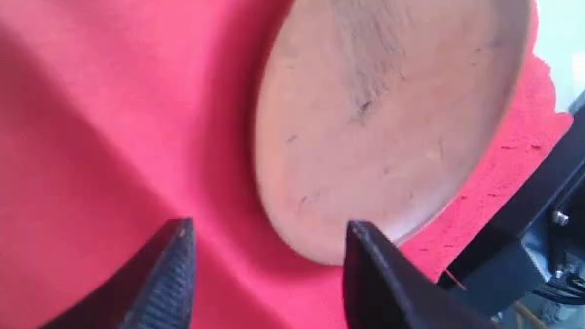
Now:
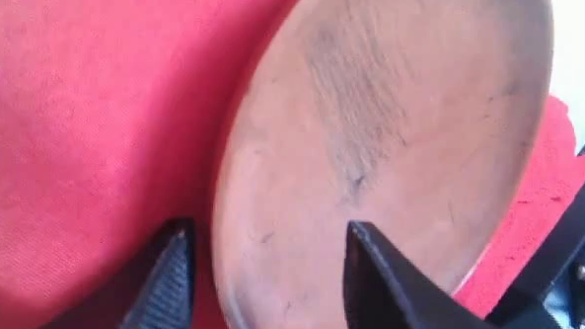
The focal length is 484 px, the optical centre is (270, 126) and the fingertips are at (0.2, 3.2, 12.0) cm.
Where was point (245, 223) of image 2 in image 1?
[277, 124]
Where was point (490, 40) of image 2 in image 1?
out of view
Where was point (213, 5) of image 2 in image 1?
out of view
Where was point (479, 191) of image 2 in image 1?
[464, 126]
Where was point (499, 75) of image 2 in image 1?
[487, 30]
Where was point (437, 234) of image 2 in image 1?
[427, 161]
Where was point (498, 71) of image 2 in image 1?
[486, 26]
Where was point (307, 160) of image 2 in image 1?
[326, 77]
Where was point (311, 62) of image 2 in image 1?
[333, 2]
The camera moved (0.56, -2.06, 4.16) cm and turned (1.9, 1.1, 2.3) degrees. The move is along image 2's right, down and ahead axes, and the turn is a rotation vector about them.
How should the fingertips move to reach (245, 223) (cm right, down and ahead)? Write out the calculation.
Match in image 1: (277, 124)
Lens distortion: small
Without the rotation = (277, 124) rotated by (-1.9, -1.1, -2.3) degrees = (268, 140)
Shift in y = 140 - 223 = -83 px
Pixels from centre = 140 - 126 = 14 px
Depth = (focal length * move down - pixels from centre * move ahead) / shift = (484 * (-2.06) - 14 * 4.16) / (-83) = (-997.04 - 58.24) / (-83) = -1055.28 / (-83) = 12.7 cm
Right of the camera = (x - centre x) * depth / focal length = (245 - 270) * 12.7 / 484 = -0.7 cm
Down from the camera = (y - centre y) * depth / focal length = (223 - 126) * 12.7 / 484 = 2.5 cm
From the fingertips = (right, down, depth) - fingertips = (-0.7, 2.5, 12.7) - (0.2, 3.2, 12.0) = (-0.9, -0.7, 0.7) cm
If I closed now, would that point be between the fingertips? maybe
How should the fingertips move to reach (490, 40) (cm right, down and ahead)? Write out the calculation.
Match in image 1: out of view, so can't triangulate
Depth by eye ~ 16.3 cm
Right of the camera = (x - centre x) * depth / focal length = (490 - 270) * 16.3 / 484 = 7.4 cm
Down from the camera = (y - centre y) * depth / focal length = (40 - 126) * 16.3 / 484 = -2.9 cm
From the fingertips = (right, down, depth) - fingertips = (7.4, -2.9, 16.3) - (0.2, 3.2, 12.0) = (7.2, -6.1, 4.3) cm
If I closed now, would that point be between the fingertips? no
